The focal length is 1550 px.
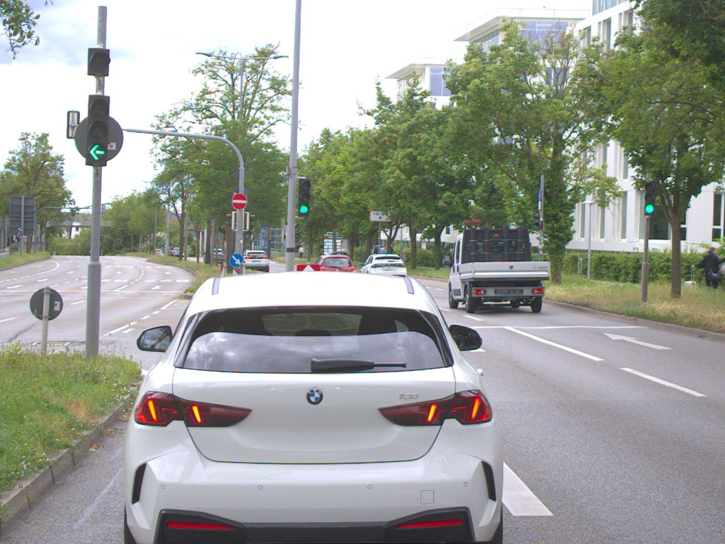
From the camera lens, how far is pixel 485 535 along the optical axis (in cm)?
656

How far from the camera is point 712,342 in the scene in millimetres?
28200

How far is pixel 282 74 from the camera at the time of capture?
75.1 m

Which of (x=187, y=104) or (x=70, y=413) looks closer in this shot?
(x=70, y=413)

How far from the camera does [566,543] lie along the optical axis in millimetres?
8544

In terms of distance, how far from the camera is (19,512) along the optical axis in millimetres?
8588

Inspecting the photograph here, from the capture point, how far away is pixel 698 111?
35979 mm

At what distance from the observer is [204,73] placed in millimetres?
74853

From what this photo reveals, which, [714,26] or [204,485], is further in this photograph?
[714,26]

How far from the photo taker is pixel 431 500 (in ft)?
21.4

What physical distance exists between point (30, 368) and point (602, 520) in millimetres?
9166

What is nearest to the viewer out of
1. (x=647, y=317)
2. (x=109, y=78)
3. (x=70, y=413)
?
(x=70, y=413)

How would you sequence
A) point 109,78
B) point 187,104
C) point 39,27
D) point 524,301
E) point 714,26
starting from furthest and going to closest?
point 187,104, point 524,301, point 714,26, point 109,78, point 39,27

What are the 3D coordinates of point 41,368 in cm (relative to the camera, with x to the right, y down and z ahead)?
(-353, 106, 1705)

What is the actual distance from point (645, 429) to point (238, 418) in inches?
336

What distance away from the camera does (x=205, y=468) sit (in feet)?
21.6

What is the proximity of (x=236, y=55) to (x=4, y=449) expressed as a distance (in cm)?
6087

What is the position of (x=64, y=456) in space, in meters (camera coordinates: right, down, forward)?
(-2.12, 1.30, 11.01)

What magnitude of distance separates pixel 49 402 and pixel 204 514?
657 cm

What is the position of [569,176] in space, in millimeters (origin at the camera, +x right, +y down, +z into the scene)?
(8144, -3726, 61121)

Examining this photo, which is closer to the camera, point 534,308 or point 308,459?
point 308,459

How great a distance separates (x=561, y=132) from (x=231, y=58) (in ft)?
70.3

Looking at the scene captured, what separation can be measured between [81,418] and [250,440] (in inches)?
243
